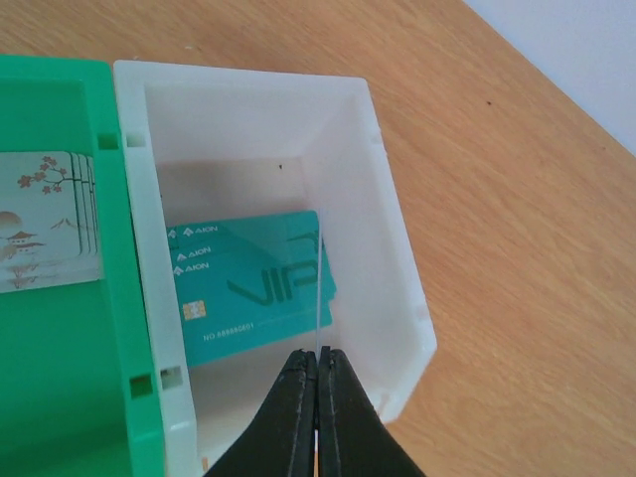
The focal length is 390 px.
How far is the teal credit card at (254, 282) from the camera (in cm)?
22.0
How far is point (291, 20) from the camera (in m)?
0.297
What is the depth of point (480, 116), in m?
0.358
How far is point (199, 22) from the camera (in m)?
0.264
